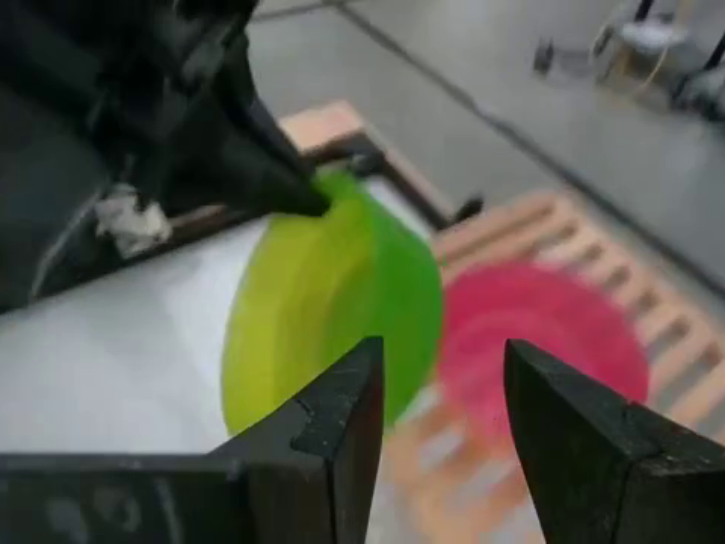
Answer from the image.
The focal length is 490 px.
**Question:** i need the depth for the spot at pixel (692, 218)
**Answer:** 189.9 cm

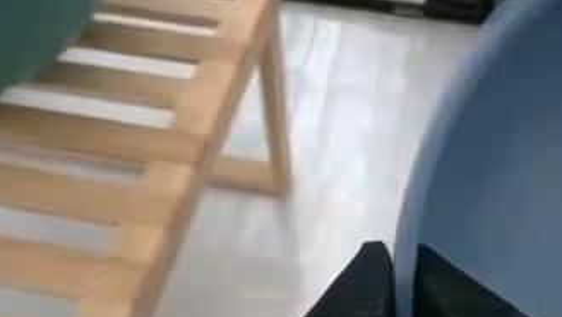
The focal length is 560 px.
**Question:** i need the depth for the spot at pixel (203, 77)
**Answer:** 23.7 cm

